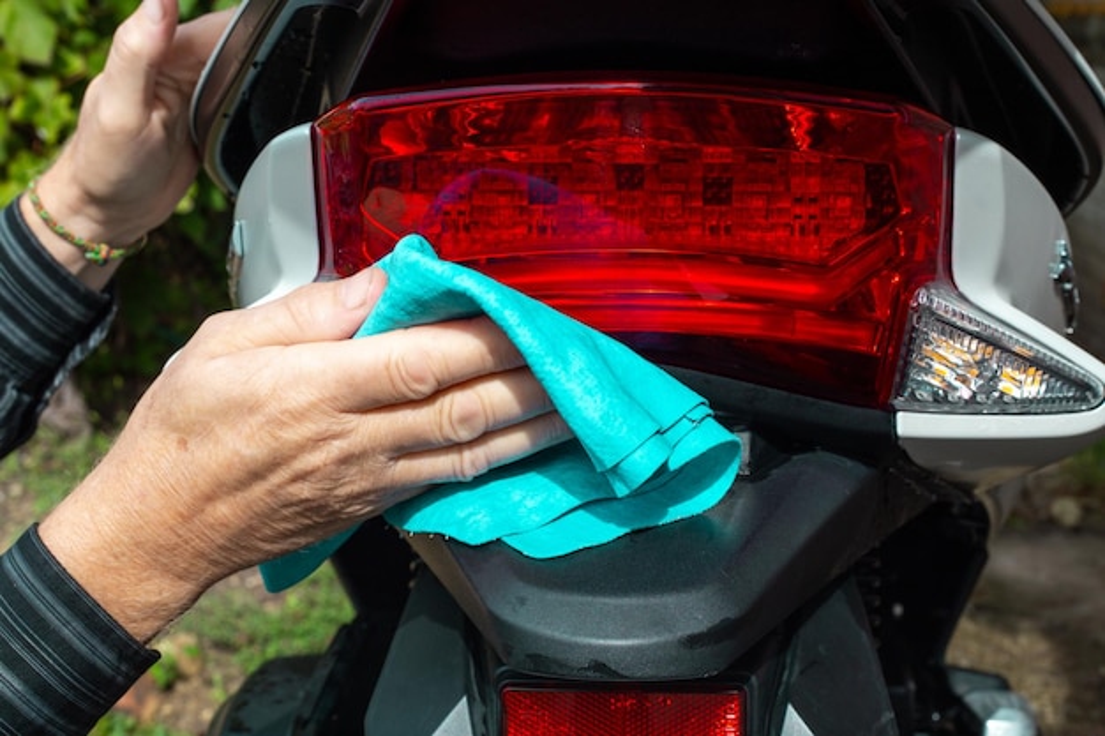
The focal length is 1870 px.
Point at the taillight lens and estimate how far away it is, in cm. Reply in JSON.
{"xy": [661, 216], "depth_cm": 63.8}
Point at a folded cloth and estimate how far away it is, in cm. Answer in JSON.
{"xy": [572, 479], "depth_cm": 62.1}
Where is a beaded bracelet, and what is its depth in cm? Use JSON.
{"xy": [76, 240], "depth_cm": 93.4}
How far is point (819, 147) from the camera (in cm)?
63.4
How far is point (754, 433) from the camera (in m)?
0.66
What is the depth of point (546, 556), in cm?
60.7
